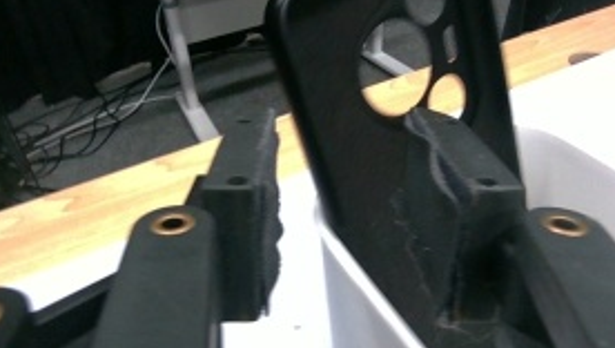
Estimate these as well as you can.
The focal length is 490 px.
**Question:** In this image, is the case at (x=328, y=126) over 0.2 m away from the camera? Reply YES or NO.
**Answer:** NO

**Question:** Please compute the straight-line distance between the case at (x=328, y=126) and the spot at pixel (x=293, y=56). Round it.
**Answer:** around 0.02 m

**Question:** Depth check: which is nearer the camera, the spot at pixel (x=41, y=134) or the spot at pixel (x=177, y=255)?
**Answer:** the spot at pixel (x=177, y=255)

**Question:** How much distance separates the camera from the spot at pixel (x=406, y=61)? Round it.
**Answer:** around 1.85 m

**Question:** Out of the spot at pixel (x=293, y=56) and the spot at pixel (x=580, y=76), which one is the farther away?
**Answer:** the spot at pixel (x=580, y=76)

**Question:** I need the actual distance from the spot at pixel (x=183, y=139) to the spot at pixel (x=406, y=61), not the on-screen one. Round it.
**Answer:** around 0.89 m

